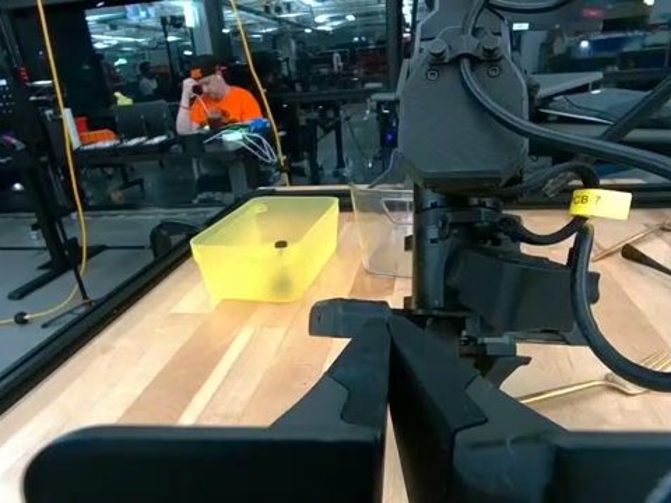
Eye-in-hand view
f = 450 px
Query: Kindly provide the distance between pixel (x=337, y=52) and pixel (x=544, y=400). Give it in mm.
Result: around 3175 mm
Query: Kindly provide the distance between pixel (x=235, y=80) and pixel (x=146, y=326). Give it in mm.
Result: around 2837 mm
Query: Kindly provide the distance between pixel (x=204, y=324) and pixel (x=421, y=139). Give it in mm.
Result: around 325 mm
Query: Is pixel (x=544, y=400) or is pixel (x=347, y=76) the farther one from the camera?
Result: pixel (x=347, y=76)
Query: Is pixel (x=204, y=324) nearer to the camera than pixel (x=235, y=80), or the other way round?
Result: pixel (x=204, y=324)
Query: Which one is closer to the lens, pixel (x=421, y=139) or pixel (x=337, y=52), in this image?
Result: pixel (x=421, y=139)
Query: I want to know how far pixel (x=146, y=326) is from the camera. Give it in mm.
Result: around 470 mm
